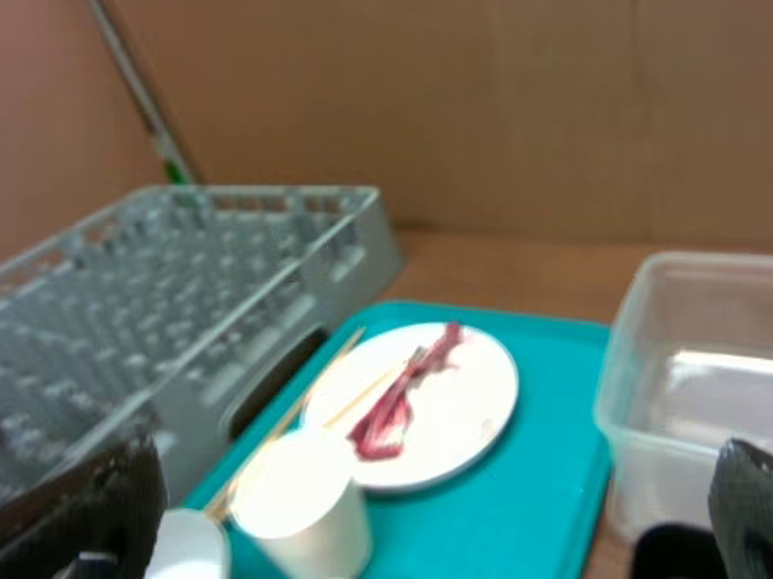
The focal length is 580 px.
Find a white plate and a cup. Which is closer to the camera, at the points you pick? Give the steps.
White plate: at (465, 396), depth ≈ 49.6 cm
Cup: at (295, 507), depth ≈ 34.3 cm
Depths: 34.3 < 49.6
Answer: cup
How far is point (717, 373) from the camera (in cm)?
45.5
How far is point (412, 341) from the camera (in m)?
0.56
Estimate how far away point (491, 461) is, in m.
0.43
